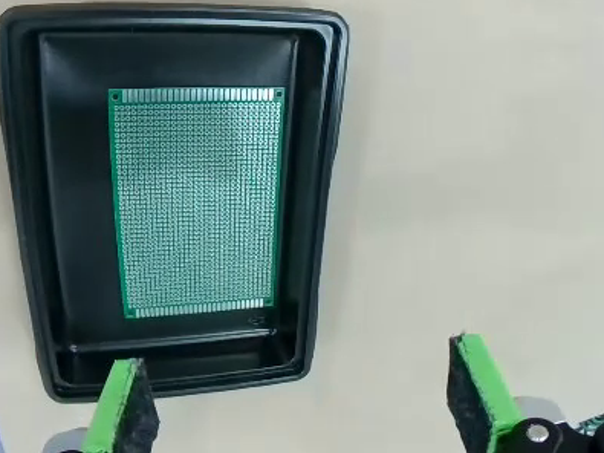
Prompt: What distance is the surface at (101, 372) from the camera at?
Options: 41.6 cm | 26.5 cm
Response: 26.5 cm

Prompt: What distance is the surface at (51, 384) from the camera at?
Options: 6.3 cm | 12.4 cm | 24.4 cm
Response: 24.4 cm

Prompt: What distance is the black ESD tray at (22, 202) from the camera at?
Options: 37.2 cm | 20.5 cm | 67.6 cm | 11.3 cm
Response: 20.5 cm

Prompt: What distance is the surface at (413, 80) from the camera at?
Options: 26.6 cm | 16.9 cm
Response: 26.6 cm

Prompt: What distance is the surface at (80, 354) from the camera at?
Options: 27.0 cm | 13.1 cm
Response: 27.0 cm

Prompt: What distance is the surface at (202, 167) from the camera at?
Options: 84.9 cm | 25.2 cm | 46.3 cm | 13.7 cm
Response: 25.2 cm

